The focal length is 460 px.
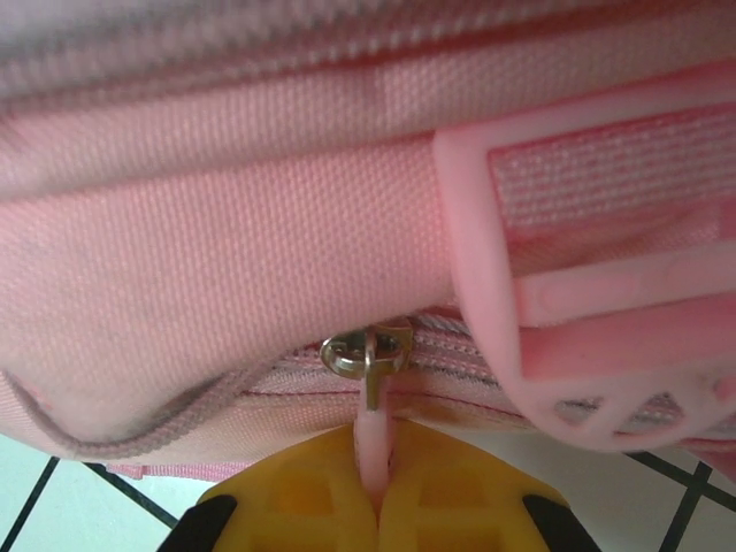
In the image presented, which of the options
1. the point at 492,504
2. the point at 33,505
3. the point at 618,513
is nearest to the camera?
the point at 492,504

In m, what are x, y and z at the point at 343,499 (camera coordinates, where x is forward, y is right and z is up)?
(0.062, -0.003, -0.030)

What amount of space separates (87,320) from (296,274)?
0.030 meters

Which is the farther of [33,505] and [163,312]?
[33,505]

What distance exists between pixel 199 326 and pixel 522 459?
0.122 meters

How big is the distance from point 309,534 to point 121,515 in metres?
0.149

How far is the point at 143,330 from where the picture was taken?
0.211 feet

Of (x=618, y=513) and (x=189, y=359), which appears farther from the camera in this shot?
(x=618, y=513)

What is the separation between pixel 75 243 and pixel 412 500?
2.26 inches

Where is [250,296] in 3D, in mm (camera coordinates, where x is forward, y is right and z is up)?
(62, -16, -2)

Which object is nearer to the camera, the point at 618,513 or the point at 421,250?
the point at 421,250

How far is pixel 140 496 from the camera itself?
0.167 m

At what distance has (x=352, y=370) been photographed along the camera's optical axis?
0.079 meters

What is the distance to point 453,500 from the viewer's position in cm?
7.1

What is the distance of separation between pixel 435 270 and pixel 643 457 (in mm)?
119

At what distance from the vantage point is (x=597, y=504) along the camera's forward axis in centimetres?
14.0

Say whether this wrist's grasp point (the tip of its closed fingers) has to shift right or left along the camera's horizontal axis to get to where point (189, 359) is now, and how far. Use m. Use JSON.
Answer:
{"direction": "left", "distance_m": 0.028}

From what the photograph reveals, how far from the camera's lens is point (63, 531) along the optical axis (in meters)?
0.171

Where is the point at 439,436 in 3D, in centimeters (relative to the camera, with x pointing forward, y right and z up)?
(8.2, 1.3, -2.8)

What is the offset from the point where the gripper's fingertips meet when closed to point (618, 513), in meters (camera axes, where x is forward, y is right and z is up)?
(0.045, 0.075, -0.037)

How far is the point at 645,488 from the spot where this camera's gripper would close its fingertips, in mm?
99

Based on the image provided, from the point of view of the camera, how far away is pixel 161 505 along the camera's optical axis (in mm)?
165

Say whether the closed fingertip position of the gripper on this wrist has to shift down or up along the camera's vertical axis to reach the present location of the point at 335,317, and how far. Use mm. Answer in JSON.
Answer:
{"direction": "up", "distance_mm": 29}

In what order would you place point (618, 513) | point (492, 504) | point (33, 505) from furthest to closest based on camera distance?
point (33, 505), point (618, 513), point (492, 504)

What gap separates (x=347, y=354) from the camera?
7.9 centimetres

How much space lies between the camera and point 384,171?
0.060 m
